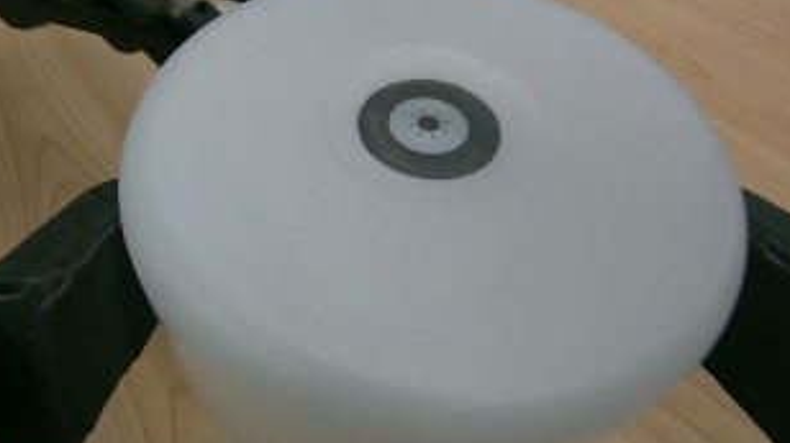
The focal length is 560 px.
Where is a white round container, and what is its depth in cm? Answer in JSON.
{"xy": [432, 208], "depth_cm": 6.3}
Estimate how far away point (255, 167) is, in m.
0.065
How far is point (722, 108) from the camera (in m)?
0.262
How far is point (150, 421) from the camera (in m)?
0.160
